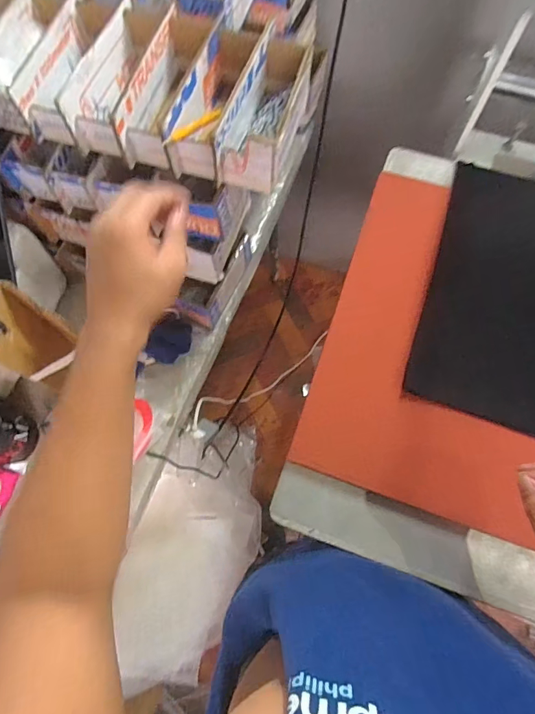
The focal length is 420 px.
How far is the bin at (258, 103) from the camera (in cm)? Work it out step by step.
Edges: (295, 41), (236, 186)
Real size ~ 18.2 cm
Size in the image = sqrt((295 - 236)**2 + (186 - 41)**2) = 157 px
Depth = focal length * real size / size in the image = 420 * 18.2 / 157 = 48.7 cm
